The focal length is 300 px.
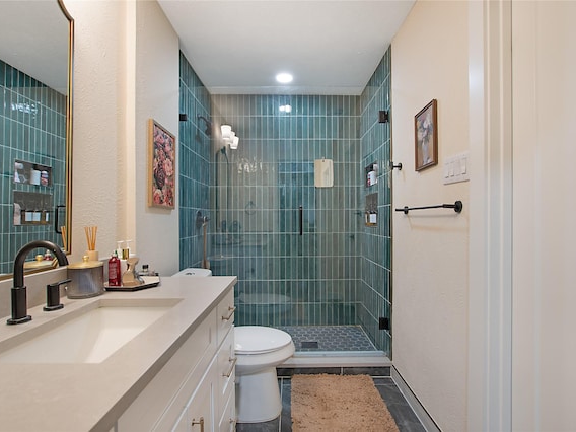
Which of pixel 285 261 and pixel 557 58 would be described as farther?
pixel 285 261

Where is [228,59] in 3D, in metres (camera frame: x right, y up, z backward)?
(-0.46, 1.23, -2.36)

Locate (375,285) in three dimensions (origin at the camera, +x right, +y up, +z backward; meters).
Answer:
(0.75, -0.59, -2.53)

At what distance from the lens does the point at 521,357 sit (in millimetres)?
995

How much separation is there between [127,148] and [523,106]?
1655 mm

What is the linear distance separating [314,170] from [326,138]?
347mm

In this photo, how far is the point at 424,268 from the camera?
5.30 ft

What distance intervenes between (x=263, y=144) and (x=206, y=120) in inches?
22.8

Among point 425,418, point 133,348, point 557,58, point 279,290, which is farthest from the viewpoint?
point 279,290

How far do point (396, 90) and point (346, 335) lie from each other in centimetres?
208

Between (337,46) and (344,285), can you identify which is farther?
(344,285)

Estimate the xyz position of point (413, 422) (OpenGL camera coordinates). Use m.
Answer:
(0.69, -1.14, -1.65)

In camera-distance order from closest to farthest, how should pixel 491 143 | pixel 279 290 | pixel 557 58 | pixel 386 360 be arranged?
1. pixel 557 58
2. pixel 491 143
3. pixel 386 360
4. pixel 279 290

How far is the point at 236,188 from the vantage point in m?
3.00

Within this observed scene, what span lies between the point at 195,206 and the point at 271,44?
1.38 m

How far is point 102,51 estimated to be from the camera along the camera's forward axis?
1.35 m

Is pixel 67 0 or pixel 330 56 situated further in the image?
pixel 330 56

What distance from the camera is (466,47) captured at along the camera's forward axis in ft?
3.97

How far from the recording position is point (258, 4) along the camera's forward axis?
1.73 meters

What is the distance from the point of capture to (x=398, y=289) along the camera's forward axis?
2.04 m

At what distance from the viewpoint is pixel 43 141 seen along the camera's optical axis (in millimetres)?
1015

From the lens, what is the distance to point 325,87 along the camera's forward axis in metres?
2.87

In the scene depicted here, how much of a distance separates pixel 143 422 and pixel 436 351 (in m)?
1.39
